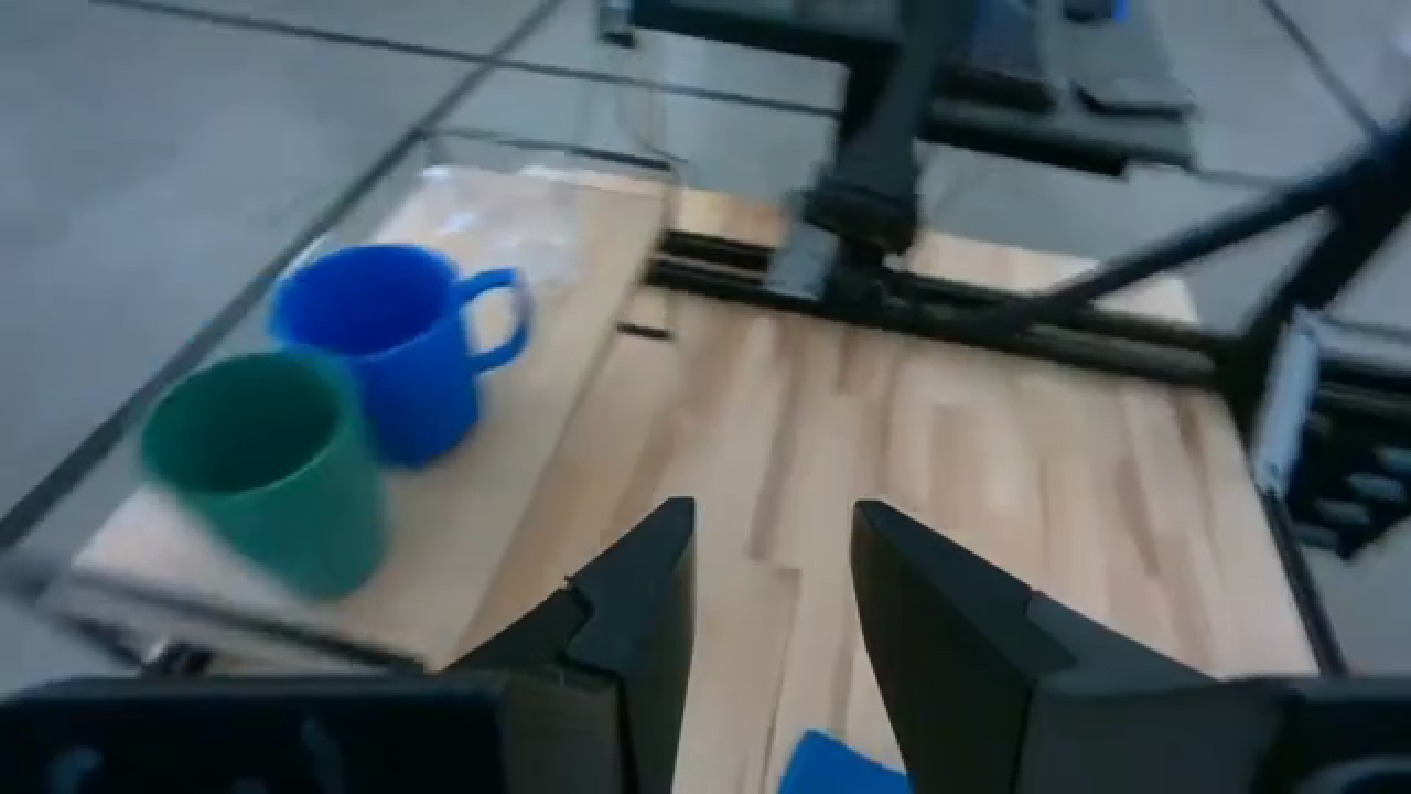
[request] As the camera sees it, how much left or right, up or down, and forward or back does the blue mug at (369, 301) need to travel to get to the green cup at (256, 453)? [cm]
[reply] left 1.8, down 7.5 and back 6.4
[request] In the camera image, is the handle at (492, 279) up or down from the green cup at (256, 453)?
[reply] up
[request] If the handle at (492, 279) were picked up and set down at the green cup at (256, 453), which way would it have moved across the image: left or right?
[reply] left
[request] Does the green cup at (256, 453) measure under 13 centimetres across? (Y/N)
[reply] Y
